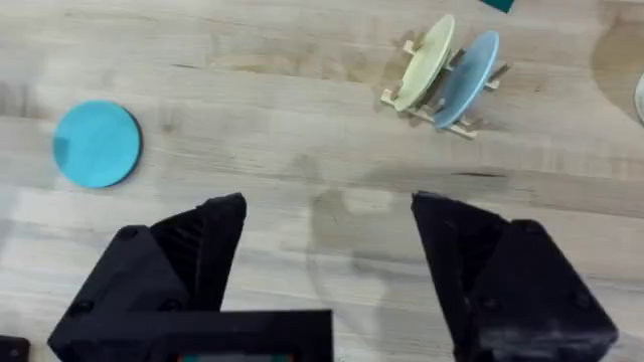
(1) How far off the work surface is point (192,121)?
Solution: ~0.0 inches
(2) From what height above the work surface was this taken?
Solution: ~18.7 inches
